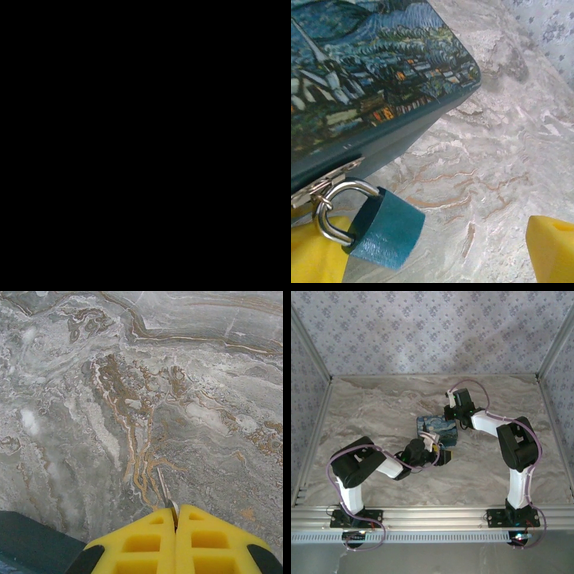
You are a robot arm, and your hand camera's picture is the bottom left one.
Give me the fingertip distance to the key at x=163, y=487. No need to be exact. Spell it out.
three inches

